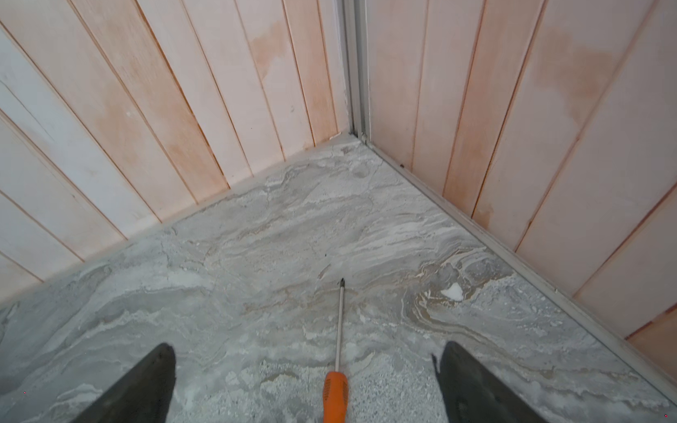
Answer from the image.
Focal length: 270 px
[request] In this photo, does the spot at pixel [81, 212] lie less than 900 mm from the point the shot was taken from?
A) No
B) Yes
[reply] B
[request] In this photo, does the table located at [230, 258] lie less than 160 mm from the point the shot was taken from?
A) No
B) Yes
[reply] A
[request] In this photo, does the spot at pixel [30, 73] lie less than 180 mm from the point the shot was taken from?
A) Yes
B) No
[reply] B
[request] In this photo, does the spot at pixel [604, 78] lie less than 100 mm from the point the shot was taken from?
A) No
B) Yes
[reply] A
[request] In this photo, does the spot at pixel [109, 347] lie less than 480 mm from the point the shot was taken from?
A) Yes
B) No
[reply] A
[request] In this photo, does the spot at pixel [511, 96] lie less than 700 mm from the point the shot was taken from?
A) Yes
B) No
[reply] A
